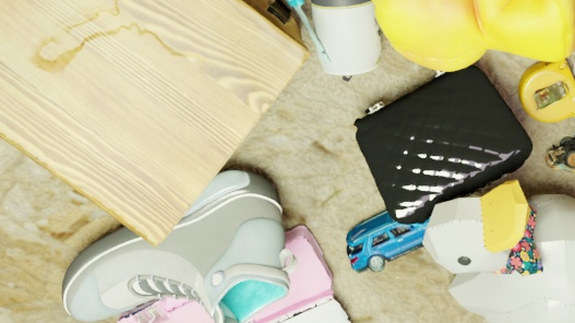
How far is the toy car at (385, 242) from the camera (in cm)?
103.9
